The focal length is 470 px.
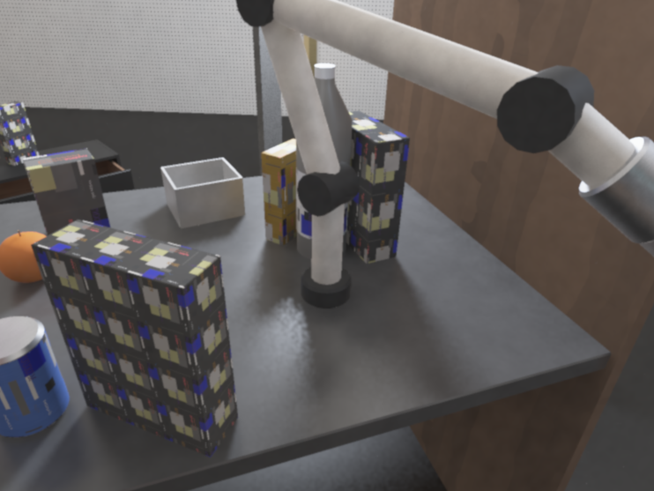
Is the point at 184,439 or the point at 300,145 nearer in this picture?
the point at 184,439

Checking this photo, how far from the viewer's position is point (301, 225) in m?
0.790

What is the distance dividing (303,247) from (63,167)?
0.422 m

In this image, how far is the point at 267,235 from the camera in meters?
0.858

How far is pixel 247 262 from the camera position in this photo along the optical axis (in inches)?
31.45

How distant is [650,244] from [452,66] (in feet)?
0.733

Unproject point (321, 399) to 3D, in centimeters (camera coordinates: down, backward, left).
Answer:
(18.1, -55.1, 0.7)

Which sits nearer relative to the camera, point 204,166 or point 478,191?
point 478,191

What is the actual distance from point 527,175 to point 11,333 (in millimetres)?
707

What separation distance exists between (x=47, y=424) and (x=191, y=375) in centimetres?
20.8

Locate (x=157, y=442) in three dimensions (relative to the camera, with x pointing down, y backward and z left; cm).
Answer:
(20.9, -49.7, 17.9)

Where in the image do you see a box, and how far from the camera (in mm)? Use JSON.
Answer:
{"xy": [377, 188], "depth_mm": 734}

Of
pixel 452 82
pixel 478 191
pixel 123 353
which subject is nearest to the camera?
pixel 452 82

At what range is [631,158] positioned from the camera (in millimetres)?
358

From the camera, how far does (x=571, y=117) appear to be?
346 mm

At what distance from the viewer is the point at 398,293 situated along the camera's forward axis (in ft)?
2.400

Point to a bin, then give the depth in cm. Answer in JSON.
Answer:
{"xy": [204, 196], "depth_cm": 88.5}

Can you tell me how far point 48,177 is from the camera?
2.543 ft

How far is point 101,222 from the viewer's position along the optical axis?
858 millimetres
